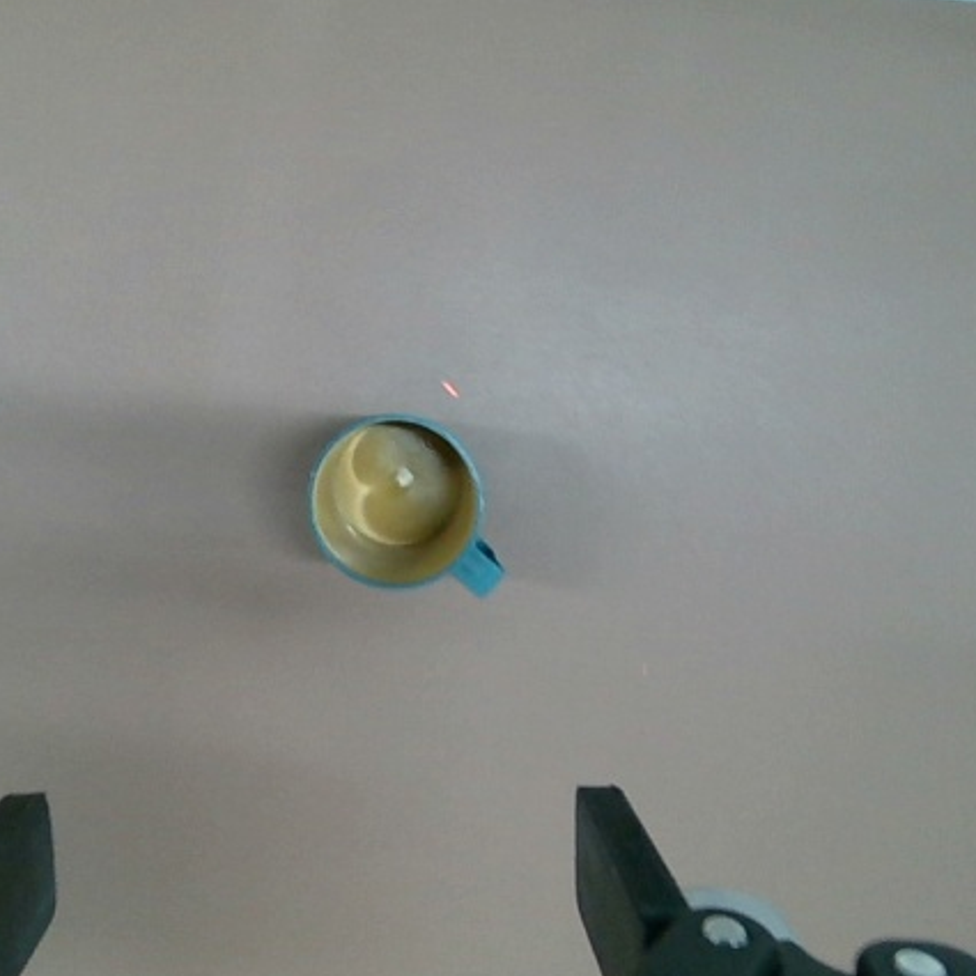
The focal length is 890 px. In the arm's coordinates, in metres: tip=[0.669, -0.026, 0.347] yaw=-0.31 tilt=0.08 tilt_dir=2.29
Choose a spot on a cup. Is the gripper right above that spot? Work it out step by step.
Cup: pixel (396, 483)
Spot straight below the gripper: (391, 545)
Gap right in the image: about 0.003 m
Gap up in the image: about 0.033 m
Image right, in the arm's axes = (cos(yaw), sin(yaw)) = (cos(-0.31), sin(-0.31)) = (0.952, -0.305)
Image up, in the arm's axes = (-sin(yaw), cos(yaw)) = (0.305, 0.952)
Move = gap right * image right + gap up * image up = 0.003 * (0.952, -0.305) + 0.033 * (0.305, 0.952) = (0.013, 0.031) m
Goal = tip + move = (0.669, -0.026) + (0.013, 0.031) = (0.682, 0.005) m
Length of the move = sqrt(0.013^2 + 0.031^2) = 0.034 m
Lined up (within 0.02 m)? 0.034 >= 0.02, so no
